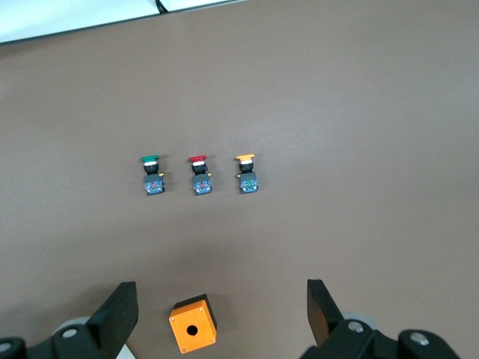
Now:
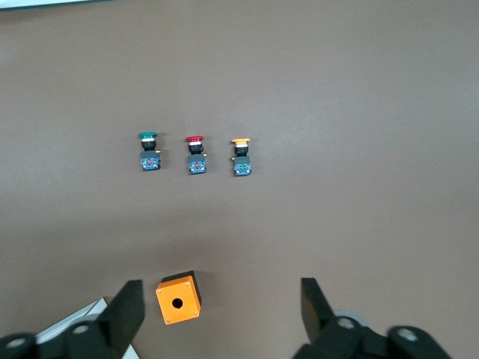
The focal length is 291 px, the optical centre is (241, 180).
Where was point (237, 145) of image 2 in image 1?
[242, 162]
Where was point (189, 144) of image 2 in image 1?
[193, 165]
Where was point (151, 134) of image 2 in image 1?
[153, 158]
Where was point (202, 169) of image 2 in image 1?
[207, 189]
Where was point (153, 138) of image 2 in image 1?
[156, 161]
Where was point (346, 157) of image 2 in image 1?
[354, 165]
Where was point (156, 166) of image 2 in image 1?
[160, 189]
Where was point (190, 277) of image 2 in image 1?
[203, 301]
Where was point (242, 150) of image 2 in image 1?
[248, 167]
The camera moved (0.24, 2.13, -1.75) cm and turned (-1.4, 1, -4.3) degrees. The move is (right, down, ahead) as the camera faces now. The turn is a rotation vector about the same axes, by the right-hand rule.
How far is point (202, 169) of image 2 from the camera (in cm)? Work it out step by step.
Same point in image 1: (207, 189)
Lens distortion: small
Corrected for the turn = (207, 189) rotated by (1.4, -1, 4.3) degrees = (202, 179)
Parallax in y = 179 - 169 = 10 px
Pixels from centre = 179 - 180 = -1 px
Depth = (focal length * move down - pixels from centre * move ahead) / parallax = (291 * 2.13 - (-1) * (-1.75)) / 10 = (619.83 - 1.75) / 10 = 618.08 / 10 = 61.8 cm
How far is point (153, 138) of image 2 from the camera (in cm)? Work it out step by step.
Same point in image 1: (156, 161)
Lens distortion: small
Corrected for the turn = (156, 161) rotated by (1.4, -1, 4.3) degrees = (152, 147)
Parallax in y = 147 - 138 = 9 px, too small to triangulate
Depth by eye ≈ 60.5 cm
